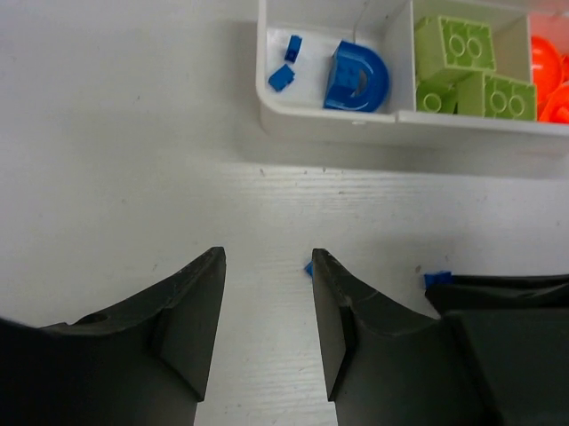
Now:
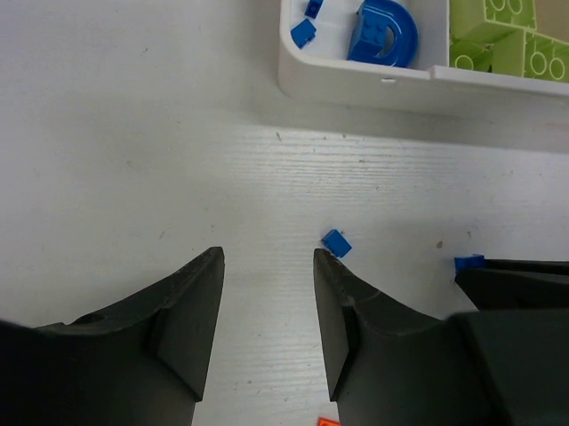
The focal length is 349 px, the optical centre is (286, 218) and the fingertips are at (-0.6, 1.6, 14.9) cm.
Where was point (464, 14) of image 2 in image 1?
[429, 57]
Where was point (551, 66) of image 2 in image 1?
[511, 103]
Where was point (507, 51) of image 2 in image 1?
[468, 92]
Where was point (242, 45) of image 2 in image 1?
[227, 87]
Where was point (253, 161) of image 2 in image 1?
[239, 197]
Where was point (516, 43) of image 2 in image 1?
[476, 85]
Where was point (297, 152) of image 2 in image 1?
[280, 186]
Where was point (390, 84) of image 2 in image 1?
[361, 127]
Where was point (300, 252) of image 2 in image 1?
[285, 280]
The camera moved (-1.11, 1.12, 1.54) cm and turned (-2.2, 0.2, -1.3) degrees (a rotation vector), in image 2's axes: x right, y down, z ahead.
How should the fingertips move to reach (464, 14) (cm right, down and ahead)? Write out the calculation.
Same point in image 1: (429, 57)
Lens distortion: small
With the camera's turn undone = (429, 57) rotated by (2.2, -0.2, 1.3) degrees = (434, 44)
Disparity in x = 434 - 464 = -30 px
Pixels from centre = 434 - 286 = 148 px
Depth = (focal length × move right - pixels from centre × move ahead) / disparity = (349 × (-1.11) - 148 × 1.54) / (-30) = (-387.39 - 227.92) / (-30) = -615.31 / (-30) = 20.5 cm
Right of the camera ≈ 10.6 cm
Down from the camera ≈ -12.1 cm
Offset = (right, down, depth) - fingertips = (10.6, -12.1, 20.5) - (-0.6, 1.6, 14.9) = (11.2, -13.7, 5.6) cm
Between the fingers? no
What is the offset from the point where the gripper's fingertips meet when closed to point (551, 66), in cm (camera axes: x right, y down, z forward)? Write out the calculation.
Same point in image 1: (511, 103)
Lens distortion: small
With the camera's turn undone = (511, 103) rotated by (2.2, -0.2, 1.3) degrees = (515, 93)
Disparity in x = 515 - 551 = -36 px
Pixels from centre = 515 - 286 = 229 px
Depth = (focal length × move right - pixels from centre × move ahead) / disparity = (349 × (-1.11) - 229 × 1.54) / (-36) = (-387.39 - 352.66) / (-36) = -740.05 / (-36) = 20.6 cm
Right of the camera ≈ 15.9 cm
Down from the camera ≈ -9.1 cm
Offset = (right, down, depth) - fingertips = (15.9, -9.1, 20.6) - (-0.6, 1.6, 14.9) = (16.5, -10.7, 5.7) cm
Between the fingers? no
